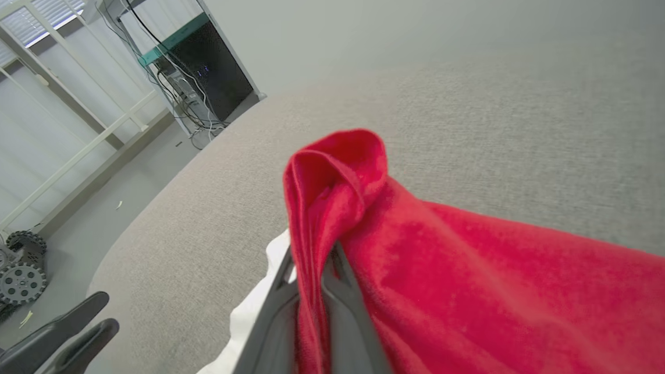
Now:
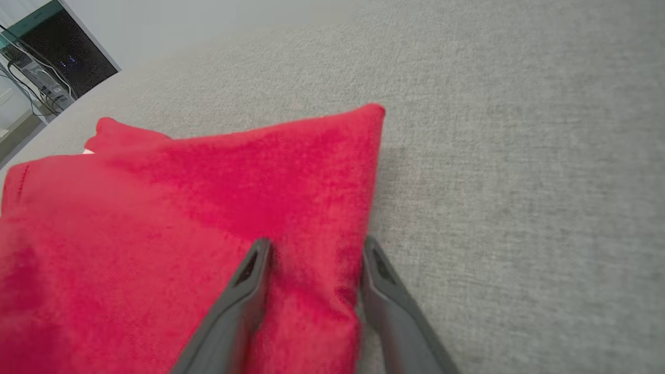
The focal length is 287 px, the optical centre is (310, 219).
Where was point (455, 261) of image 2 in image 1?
out of view
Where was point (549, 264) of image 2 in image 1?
out of view
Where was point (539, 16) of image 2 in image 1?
out of view
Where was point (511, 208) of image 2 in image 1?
out of view
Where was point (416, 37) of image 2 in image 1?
out of view
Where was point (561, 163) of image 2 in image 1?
out of view
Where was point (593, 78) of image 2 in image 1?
out of view
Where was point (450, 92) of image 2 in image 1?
out of view
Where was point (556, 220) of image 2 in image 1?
out of view
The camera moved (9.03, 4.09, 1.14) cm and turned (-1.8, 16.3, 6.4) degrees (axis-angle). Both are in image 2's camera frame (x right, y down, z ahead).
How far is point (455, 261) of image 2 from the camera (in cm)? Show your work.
In image 1: out of view, so can't triangulate
Estimated depth ≈ 8.6 cm
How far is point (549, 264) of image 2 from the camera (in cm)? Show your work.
In image 1: out of view, so can't triangulate
Estimated depth ≈ 7.6 cm
